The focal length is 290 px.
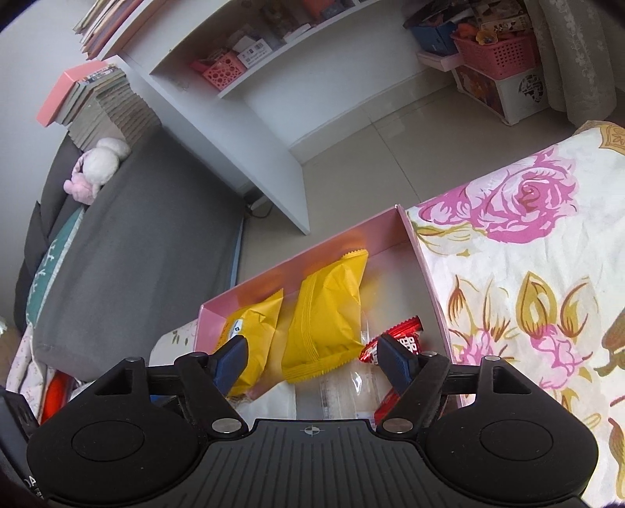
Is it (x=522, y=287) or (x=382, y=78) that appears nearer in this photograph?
(x=522, y=287)

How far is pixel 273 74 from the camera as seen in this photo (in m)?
0.842

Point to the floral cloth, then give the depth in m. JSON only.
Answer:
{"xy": [527, 254], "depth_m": 0.189}

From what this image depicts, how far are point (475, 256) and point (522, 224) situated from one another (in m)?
0.053

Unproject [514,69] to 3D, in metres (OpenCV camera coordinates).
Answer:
(0.523, -0.520, 0.484)

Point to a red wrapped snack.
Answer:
[406, 338]

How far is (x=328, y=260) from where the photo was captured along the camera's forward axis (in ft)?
0.914

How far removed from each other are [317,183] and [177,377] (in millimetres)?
999

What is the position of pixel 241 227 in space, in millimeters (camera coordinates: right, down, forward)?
(-266, -159, 1063)

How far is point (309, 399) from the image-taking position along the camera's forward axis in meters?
0.215

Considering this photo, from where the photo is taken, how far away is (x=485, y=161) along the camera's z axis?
64.2 cm

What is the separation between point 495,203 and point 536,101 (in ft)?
2.401

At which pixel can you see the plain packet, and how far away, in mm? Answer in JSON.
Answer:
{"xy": [326, 317], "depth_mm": 204}

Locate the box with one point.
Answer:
[413,250]

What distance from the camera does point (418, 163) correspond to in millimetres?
779

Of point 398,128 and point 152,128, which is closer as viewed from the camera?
point 152,128

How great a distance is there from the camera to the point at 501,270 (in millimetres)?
198

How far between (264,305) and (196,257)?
575 millimetres

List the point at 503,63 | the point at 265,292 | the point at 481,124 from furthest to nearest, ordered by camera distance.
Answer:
the point at 481,124 > the point at 503,63 > the point at 265,292

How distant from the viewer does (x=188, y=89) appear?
58.3cm

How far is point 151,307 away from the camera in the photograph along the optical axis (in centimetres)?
59.2
